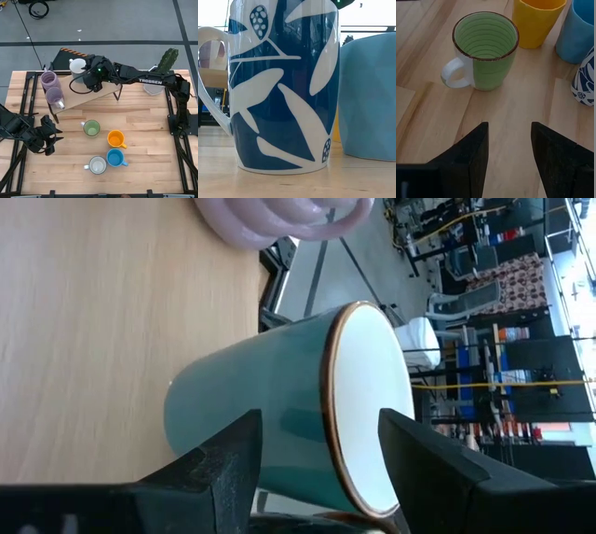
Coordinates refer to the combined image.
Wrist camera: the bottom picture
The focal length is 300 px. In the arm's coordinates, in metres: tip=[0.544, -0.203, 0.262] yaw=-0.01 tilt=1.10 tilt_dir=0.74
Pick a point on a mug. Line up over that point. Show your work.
Mug: at (298, 403)
Spot straight below the gripper: (312, 419)
Offset right in the picture: about -0.006 m
Offset up in the picture: about 0.006 m
Picture right, in the arm's axes = (cos(yaw), sin(yaw)) = (cos(-0.01), sin(-0.01)) = (1.000, -0.010)
Picture up, in the arm's axes = (-sin(yaw), cos(yaw)) = (0.010, 1.000)
Move = offset right * picture right + offset up * picture up = -0.006 * (1.000, -0.010) + 0.006 * (0.010, 1.000) = (-0.006, 0.006) m
Target = tip + move = (0.544, -0.203) + (-0.006, 0.006) = (0.538, -0.197) m
Distance to move = sqrt((-0.006)^2 + 0.006^2) = 0.008 m
Already lined up (within 0.02 m)? 0.008 < 0.02, so yes
